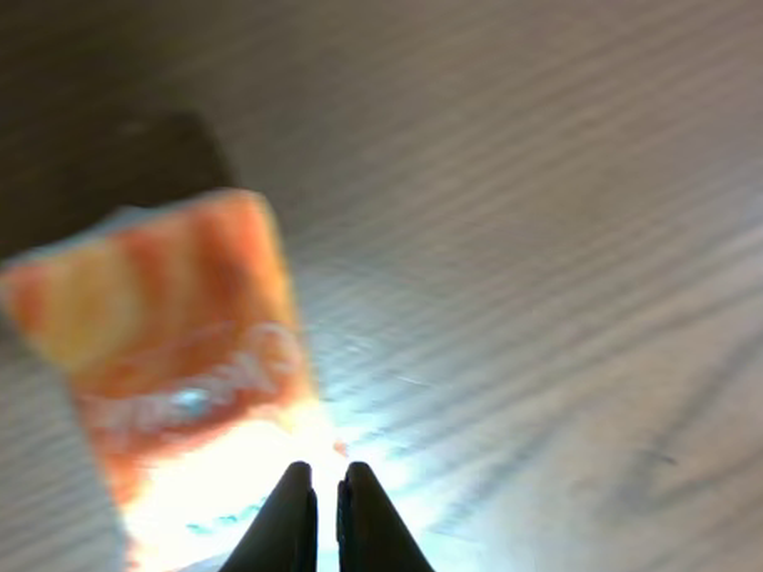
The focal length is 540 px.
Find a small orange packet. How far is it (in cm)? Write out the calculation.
Pixel: (149, 306)
Endpoints: (81, 423), (298, 324)
Span in the image = sqrt((298 - 81)**2 + (423 - 324)**2) = 239 px
Actual span ~ 4.4 cm
Distance from the camera = focal length * actual span / span in the image = 540 * 4.4 / 239 = 9.9 cm
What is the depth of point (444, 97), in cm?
13.5
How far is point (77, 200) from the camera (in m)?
0.119
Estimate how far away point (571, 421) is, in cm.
17.0
